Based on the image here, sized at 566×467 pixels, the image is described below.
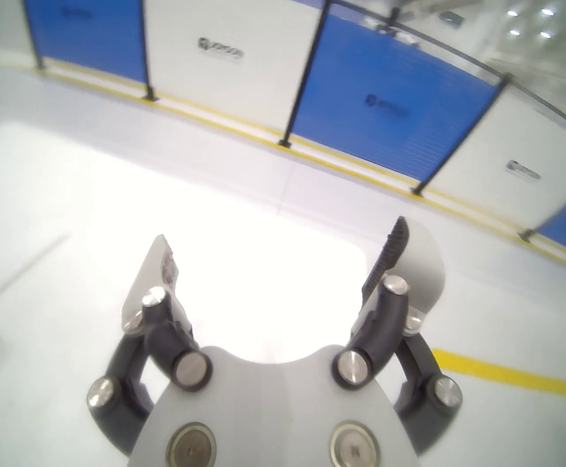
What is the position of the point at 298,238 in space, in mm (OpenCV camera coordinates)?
(35, 30, 466)

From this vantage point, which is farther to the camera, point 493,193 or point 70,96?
point 493,193

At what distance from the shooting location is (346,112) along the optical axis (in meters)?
1.839

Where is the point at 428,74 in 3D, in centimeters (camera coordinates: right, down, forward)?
(111.1, -115.0, 154.0)

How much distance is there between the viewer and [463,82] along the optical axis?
4.990 ft

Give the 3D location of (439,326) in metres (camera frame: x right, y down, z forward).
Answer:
(0.890, 0.575, 1.162)

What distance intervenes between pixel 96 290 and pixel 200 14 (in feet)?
7.250

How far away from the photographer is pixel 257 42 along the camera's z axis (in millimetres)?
1635

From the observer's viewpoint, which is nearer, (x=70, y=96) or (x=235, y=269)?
(x=235, y=269)

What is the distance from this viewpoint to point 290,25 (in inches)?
59.90

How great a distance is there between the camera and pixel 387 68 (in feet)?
5.166

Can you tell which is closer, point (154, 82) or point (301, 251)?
point (301, 251)

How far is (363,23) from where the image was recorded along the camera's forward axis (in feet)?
4.703

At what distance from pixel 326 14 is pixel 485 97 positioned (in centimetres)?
138.5

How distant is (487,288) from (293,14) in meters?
2.457

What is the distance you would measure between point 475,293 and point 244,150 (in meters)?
2.048

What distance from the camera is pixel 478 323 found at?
4.065ft

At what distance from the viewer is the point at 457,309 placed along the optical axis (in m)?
1.266

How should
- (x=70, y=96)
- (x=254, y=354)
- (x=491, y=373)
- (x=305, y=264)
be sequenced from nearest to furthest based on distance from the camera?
(x=254, y=354) < (x=305, y=264) < (x=491, y=373) < (x=70, y=96)

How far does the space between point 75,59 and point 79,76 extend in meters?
0.164

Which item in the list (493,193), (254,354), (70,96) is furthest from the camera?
(493,193)

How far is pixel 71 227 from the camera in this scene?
1.157 ft

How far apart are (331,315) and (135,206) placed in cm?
43.2
